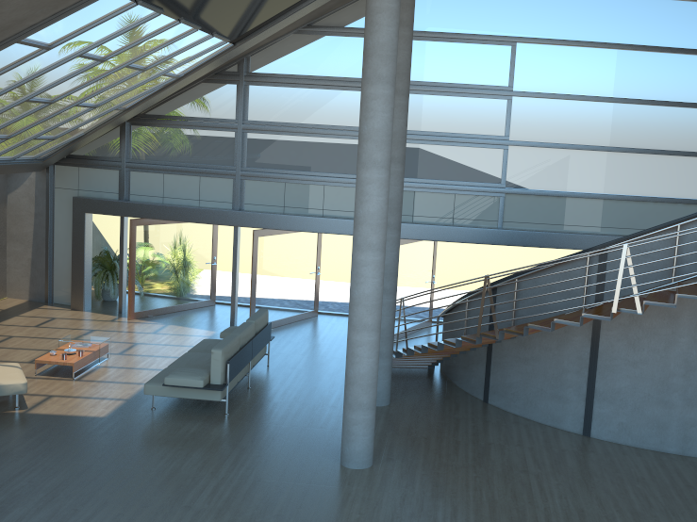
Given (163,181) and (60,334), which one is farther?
(163,181)

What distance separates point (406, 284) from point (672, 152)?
18.1ft

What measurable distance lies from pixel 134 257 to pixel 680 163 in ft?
34.5

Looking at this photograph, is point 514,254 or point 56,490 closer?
point 56,490

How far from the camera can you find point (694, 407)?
10446 millimetres

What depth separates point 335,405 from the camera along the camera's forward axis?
11.9 meters

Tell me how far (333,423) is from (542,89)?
7544mm

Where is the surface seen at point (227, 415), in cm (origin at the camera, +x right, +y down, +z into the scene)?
(-160, 207, 1130)

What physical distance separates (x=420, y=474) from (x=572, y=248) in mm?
7003

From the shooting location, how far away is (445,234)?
15.2 metres

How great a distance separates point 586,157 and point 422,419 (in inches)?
256

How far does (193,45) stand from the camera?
1305 centimetres

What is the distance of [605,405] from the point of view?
10.9 metres

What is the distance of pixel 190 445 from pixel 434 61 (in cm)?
837

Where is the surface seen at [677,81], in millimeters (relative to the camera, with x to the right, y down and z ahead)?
(6067, -3312, 15068)

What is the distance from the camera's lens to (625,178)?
15.3 meters

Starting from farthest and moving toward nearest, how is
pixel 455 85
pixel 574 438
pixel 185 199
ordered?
pixel 185 199
pixel 455 85
pixel 574 438

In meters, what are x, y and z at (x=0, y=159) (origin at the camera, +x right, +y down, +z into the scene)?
(-6.08, -1.78, 14.95)

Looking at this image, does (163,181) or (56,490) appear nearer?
(56,490)

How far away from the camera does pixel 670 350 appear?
1047 centimetres

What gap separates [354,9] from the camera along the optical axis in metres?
15.2

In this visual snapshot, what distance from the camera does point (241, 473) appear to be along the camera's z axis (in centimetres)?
945

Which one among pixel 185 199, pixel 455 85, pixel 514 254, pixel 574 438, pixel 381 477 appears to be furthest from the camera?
pixel 514 254
